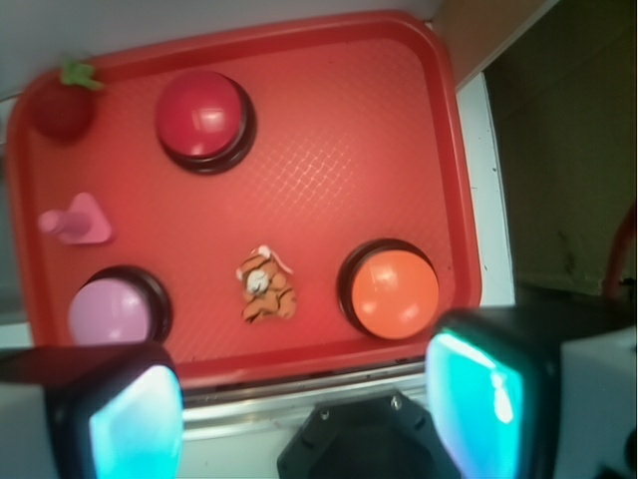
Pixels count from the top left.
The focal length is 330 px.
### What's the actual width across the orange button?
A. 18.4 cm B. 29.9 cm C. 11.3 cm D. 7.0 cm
D

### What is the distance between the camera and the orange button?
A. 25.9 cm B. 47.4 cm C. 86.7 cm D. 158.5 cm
A

